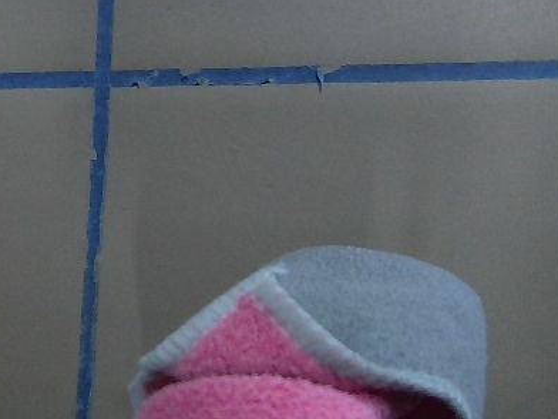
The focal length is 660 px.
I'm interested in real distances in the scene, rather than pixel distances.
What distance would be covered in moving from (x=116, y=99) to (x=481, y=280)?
0.23m

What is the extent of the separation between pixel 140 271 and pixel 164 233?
2.6 centimetres

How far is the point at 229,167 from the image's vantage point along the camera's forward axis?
368mm

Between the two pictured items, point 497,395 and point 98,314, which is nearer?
point 497,395

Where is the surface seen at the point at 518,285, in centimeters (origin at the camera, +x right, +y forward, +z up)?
(12.3, 34.3, -3.9)

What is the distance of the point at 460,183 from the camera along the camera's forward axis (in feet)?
1.15

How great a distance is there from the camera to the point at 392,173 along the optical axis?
1.165 feet

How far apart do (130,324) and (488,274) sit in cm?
19.7

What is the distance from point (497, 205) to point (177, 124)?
180 millimetres

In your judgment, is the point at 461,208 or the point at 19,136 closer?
the point at 461,208

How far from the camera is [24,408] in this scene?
1.240 ft

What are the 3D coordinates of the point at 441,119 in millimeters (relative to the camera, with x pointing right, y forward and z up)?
(87, 353, 48)

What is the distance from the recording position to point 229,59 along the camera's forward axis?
371 mm

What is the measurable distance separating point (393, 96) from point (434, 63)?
0.091 ft

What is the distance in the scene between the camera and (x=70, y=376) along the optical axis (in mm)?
375

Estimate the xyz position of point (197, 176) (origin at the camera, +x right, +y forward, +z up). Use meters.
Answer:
(-0.046, 0.371, 0.019)

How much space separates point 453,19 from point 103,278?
24.2cm

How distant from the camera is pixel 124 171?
37.7cm

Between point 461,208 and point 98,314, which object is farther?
point 98,314

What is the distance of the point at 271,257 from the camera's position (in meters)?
0.36

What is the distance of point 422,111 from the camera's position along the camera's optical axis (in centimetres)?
35.4
